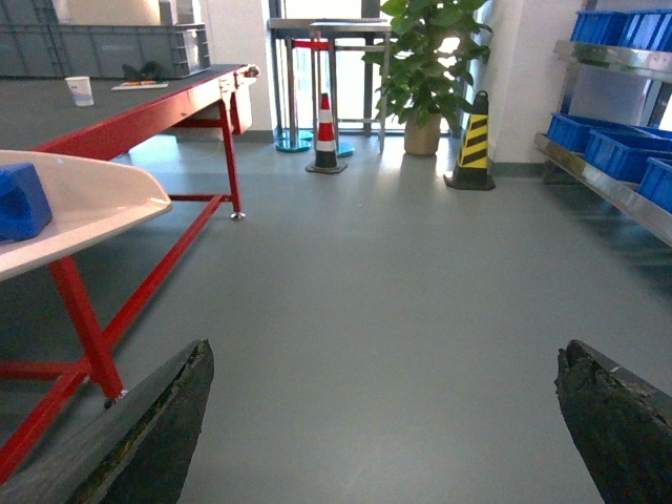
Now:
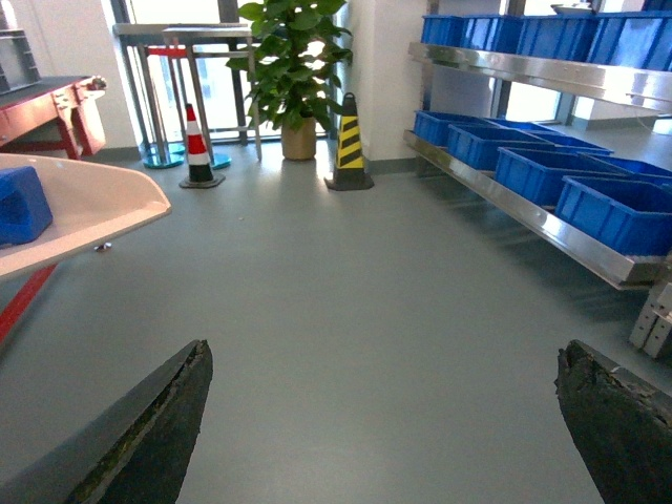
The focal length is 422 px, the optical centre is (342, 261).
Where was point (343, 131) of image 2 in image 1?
[471, 130]
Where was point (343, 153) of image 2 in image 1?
[467, 152]
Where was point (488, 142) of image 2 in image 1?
[637, 151]
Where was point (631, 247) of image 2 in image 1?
out of view
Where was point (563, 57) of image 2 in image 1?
out of view
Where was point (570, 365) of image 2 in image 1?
on the gripper
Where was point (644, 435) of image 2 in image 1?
on the gripper
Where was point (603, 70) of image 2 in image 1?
out of view
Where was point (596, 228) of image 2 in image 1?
out of view
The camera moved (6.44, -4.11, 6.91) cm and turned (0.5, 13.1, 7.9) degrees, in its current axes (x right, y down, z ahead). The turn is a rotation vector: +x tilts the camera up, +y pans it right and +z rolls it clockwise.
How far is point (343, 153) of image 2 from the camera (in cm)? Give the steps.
In image 1: (467, 152)
Lens distortion: small
With the camera's turn undone = (467, 152) rotated by (-0.5, -13.1, -7.9) degrees = (352, 151)
Shift in x = 352 - 343 = 9 px, too small to triangulate
Depth ≈ 280.2 cm
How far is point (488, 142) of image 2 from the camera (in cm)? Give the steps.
In image 1: (637, 151)
Lens distortion: small
With the camera's turn undone = (637, 151) rotated by (-0.5, -13.1, -7.9) degrees = (496, 138)
Shift in x = 496 - 488 = 8 px, too small to triangulate
Depth ≈ 207.1 cm
